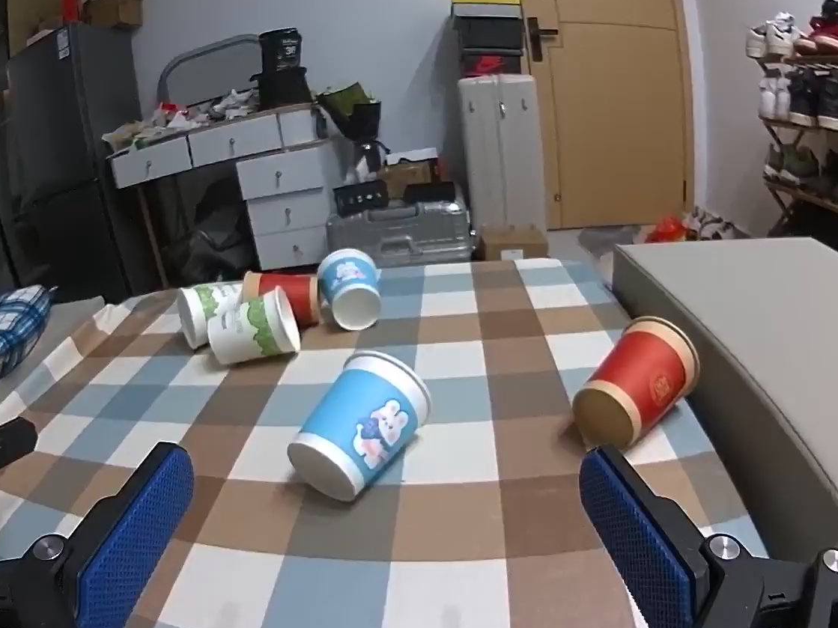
**If you covered the half of the photo that does show the red cup @ 652,365, which half would stay visible, left or right?
[A] right [B] left**
B

**To find the red cup @ 652,365 in the image after spotting the blue cup @ 377,402, should I look left or right?
[A] left [B] right**
B

